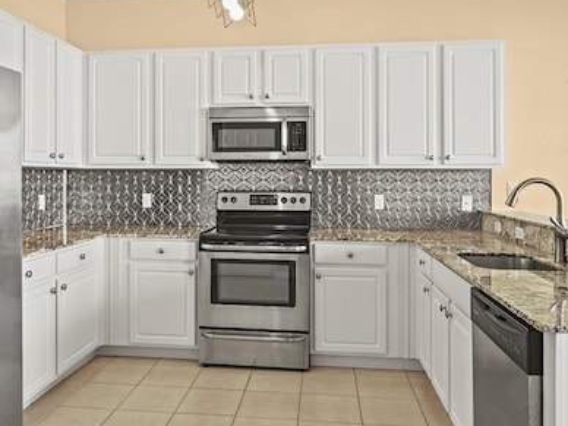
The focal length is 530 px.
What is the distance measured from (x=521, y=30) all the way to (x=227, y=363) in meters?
3.28

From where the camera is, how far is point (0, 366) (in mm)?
2202

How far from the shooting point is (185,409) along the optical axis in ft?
9.79

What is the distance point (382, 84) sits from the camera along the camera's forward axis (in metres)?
3.74

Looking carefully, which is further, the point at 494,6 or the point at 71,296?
the point at 494,6

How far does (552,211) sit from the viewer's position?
4.15m

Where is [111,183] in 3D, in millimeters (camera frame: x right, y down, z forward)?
(-1415, -242, 4318)

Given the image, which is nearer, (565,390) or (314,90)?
(565,390)

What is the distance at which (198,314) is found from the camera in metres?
3.64

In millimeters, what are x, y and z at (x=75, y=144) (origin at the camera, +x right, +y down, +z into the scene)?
(-1537, -507, 3841)

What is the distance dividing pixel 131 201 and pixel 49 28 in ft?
4.97

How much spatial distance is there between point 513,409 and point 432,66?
2.59 m

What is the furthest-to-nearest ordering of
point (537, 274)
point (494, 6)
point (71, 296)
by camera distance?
point (494, 6) > point (71, 296) > point (537, 274)

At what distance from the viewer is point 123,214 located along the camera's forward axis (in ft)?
14.1

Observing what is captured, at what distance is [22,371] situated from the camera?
8.20 ft

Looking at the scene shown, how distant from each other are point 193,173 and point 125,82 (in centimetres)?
87

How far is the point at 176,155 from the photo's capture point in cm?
390

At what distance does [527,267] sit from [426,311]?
680mm

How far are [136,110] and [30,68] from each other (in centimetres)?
84

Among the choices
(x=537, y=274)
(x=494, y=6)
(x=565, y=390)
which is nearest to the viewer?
(x=565, y=390)

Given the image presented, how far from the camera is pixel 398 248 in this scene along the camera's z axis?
3.57m

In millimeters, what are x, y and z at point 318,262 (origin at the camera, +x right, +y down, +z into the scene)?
(226, 329, 3608)

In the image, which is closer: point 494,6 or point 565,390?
point 565,390
